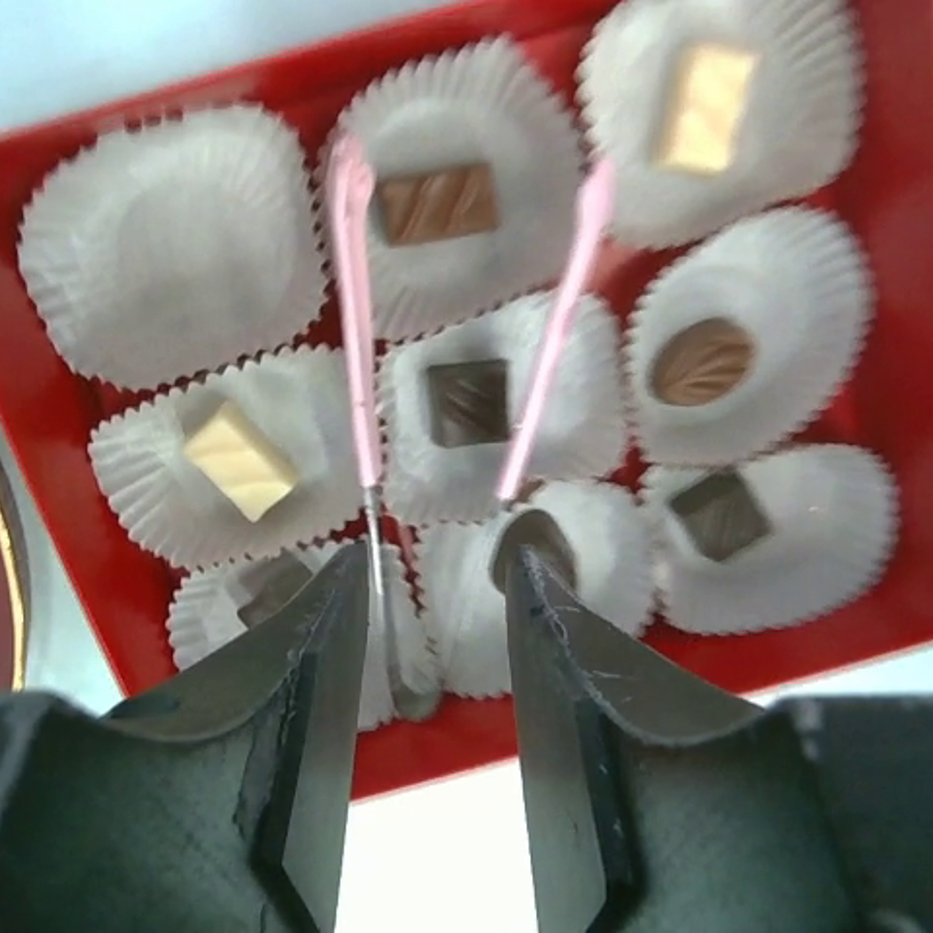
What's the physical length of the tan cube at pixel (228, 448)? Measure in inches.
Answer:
A ruler laid along the tan cube at pixel (228, 448) would read about 1.3 in.
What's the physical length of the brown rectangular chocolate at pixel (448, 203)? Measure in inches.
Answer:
A ruler laid along the brown rectangular chocolate at pixel (448, 203) would read about 1.3 in.
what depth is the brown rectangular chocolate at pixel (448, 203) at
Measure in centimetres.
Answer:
The camera is separated from the brown rectangular chocolate at pixel (448, 203) by 22.2 cm.
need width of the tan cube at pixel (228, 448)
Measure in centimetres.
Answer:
A gripper closing on the tan cube at pixel (228, 448) needs an opening of about 2.2 cm.
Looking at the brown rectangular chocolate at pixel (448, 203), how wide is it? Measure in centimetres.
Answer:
To grasp the brown rectangular chocolate at pixel (448, 203), the gripper must open about 1.8 cm.
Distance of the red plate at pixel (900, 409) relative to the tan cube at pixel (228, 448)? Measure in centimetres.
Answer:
Taking depth into account, the tan cube at pixel (228, 448) and the red plate at pixel (900, 409) are 20.7 cm apart.
